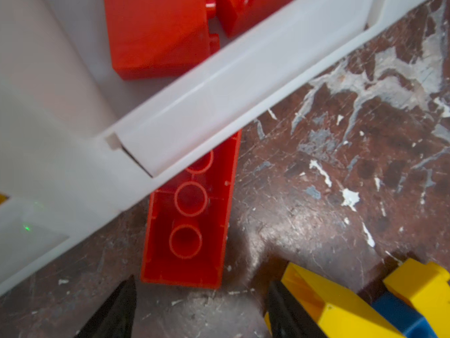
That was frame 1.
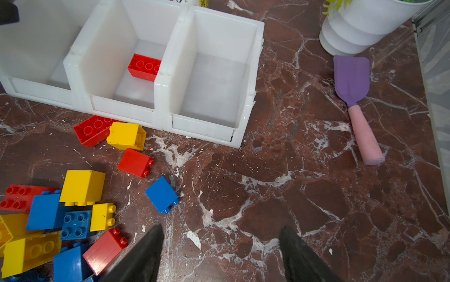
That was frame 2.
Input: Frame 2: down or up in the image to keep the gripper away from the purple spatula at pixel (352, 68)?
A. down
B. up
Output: A
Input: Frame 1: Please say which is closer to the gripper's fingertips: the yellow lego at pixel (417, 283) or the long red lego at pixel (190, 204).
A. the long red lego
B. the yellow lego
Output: A
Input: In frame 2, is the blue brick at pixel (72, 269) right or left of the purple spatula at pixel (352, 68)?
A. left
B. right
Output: A
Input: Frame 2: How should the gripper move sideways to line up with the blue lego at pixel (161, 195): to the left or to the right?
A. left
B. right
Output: A
